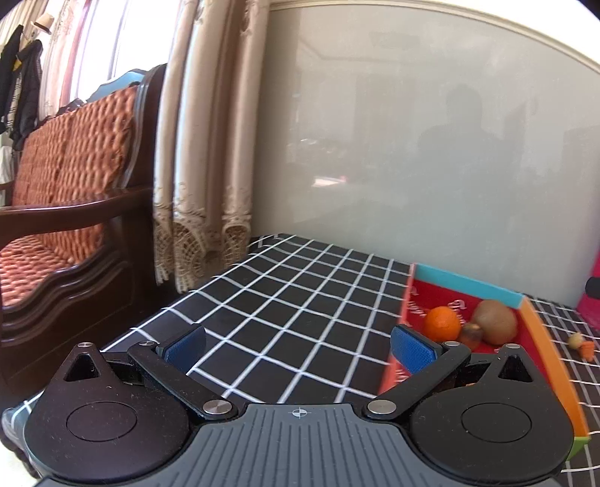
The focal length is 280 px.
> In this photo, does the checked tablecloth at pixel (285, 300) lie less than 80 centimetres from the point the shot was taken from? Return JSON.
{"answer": true}
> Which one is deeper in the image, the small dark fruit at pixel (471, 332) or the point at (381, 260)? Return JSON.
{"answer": "point at (381, 260)"}
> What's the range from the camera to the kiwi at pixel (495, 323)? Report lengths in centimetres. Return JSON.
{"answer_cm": 25.9}
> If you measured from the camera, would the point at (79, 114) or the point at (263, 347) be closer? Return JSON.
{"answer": "point at (263, 347)"}
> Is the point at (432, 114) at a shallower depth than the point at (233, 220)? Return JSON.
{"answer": true}
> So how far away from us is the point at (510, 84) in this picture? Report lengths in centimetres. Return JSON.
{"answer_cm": 34.5}
